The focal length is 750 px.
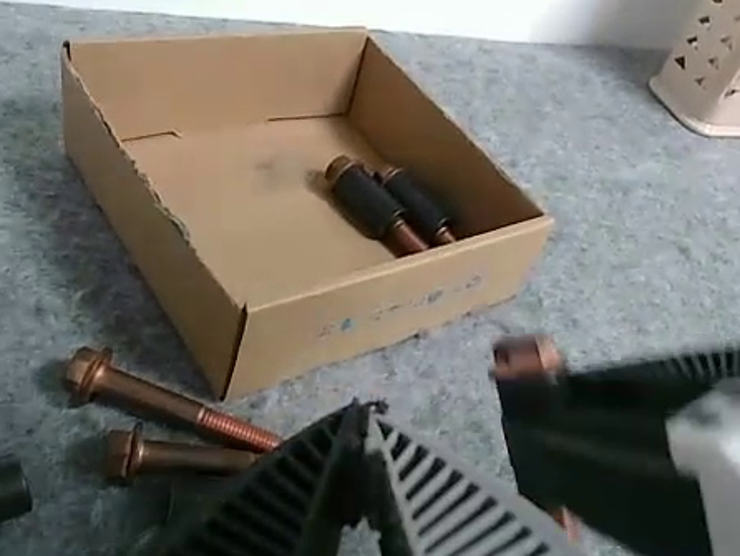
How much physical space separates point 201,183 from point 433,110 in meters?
0.12

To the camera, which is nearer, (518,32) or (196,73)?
(196,73)

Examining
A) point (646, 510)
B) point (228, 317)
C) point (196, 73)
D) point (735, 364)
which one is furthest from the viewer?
point (196, 73)

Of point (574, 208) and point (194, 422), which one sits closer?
point (194, 422)

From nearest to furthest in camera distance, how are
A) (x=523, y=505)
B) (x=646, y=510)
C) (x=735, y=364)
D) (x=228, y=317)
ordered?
(x=523, y=505) < (x=646, y=510) < (x=735, y=364) < (x=228, y=317)

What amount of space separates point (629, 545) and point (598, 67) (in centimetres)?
49.8

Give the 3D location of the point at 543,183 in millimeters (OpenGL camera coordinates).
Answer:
(101, 55, -434)

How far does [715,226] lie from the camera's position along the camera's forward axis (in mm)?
454

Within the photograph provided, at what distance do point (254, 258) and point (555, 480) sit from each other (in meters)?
0.20

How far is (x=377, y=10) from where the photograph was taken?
50.3 centimetres

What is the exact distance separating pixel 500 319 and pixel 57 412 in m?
0.19

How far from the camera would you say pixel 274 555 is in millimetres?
91

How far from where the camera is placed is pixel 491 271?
0.32 meters

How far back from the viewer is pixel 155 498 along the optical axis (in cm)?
23.7

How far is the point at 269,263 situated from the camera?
32.4 centimetres

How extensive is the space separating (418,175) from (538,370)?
0.22 meters

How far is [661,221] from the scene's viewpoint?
44.1 centimetres

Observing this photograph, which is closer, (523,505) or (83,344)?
(523,505)

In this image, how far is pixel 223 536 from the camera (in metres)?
0.09

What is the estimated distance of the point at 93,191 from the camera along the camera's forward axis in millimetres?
322

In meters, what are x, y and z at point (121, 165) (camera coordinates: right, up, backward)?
(-0.092, 0.042, -0.286)

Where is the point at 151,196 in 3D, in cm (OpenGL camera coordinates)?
(-7.7, 2.9, -27.0)

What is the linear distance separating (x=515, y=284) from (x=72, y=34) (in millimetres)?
265
